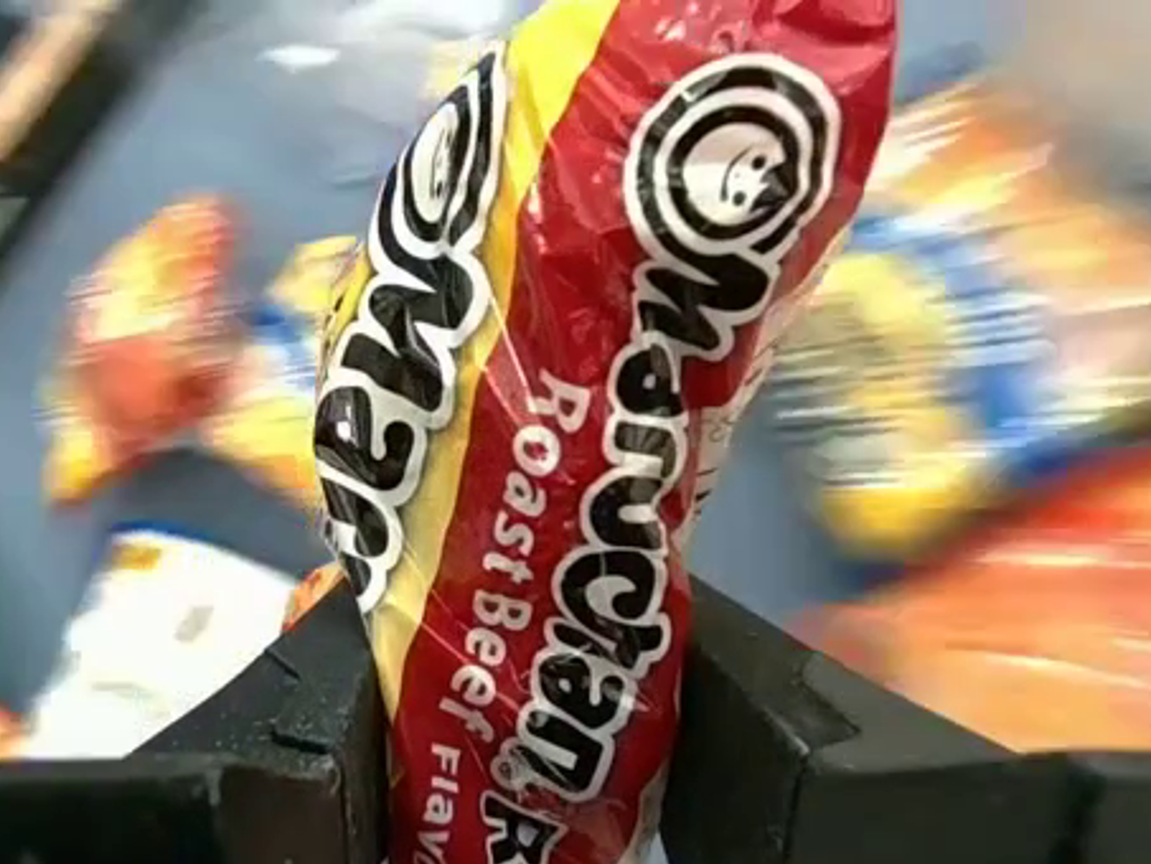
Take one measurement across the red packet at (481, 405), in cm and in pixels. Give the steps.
True span ~ 3.7 cm
Edge pixels: (317, 353), (707, 478)
Span in the image = sqrt((707 - 317)**2 + (478 - 353)**2) = 410 px
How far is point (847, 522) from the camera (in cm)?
21.8
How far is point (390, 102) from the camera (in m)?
0.40
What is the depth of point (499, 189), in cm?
6.6
